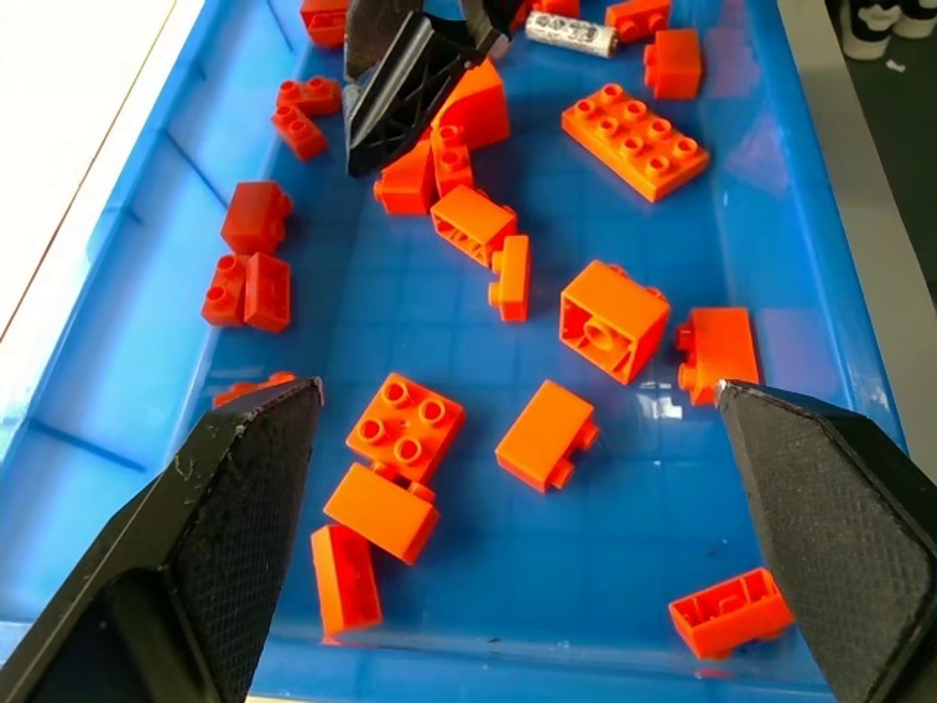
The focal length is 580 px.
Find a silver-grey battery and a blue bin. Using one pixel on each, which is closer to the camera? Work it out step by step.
Silver-grey battery: at (554, 30), depth ≈ 28.2 cm
Blue bin: at (535, 596), depth ≈ 17.3 cm
Compare the depths: 17.3 < 28.2
Closer to the camera: blue bin
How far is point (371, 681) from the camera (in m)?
0.12
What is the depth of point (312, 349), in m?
0.22
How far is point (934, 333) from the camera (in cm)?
20.0
